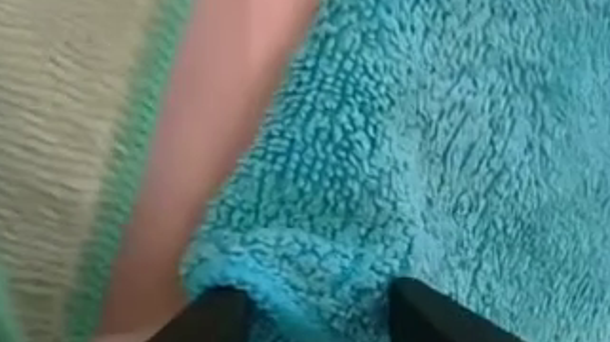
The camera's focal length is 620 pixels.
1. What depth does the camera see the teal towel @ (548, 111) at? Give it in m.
around 0.159 m
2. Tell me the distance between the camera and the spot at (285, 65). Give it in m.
around 0.127 m
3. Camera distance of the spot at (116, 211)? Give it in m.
around 0.108 m
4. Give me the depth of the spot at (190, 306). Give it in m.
around 0.087 m
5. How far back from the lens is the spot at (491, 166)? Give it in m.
around 0.149 m
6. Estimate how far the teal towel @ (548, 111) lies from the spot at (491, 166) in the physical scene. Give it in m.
around 0.024 m
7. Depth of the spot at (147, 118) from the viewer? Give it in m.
around 0.110 m
